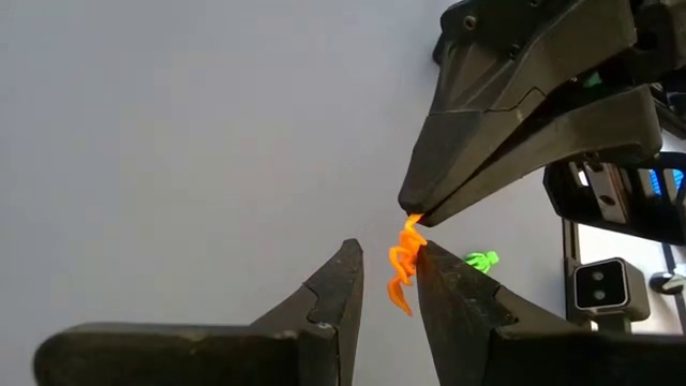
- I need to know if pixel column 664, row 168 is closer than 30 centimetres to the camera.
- Yes
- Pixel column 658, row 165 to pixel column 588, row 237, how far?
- roughly 27.9 centimetres
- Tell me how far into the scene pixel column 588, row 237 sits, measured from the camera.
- 37.8 centimetres from the camera.
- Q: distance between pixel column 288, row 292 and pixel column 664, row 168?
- Just about 20.7 centimetres.
